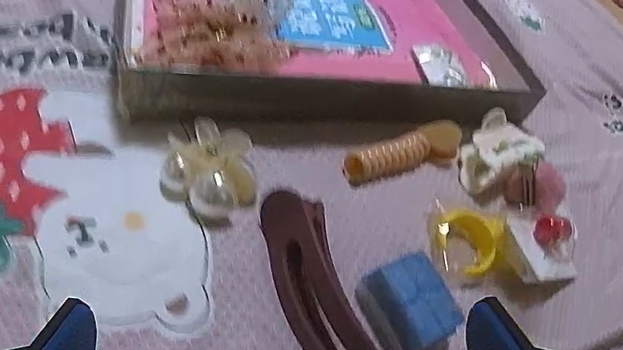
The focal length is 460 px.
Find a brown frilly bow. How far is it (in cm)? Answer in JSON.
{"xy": [205, 34], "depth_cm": 26.8}
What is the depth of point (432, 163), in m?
0.277
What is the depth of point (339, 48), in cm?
32.6
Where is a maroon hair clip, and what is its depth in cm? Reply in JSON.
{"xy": [324, 308], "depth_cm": 18.7}
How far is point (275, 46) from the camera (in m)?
0.258
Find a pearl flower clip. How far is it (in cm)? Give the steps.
Pixel: (209, 167)
Endpoints: (164, 160), (257, 183)
Size in the image = √((257 - 164)² + (183 - 160)²) = 96 px
Physical size ≈ 4.6 cm
Distance from the camera = focal length × physical size / size in the image = 460 × 4.6 / 96 = 22.0 cm
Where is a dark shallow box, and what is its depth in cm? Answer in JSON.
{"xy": [517, 71], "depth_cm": 33.4}
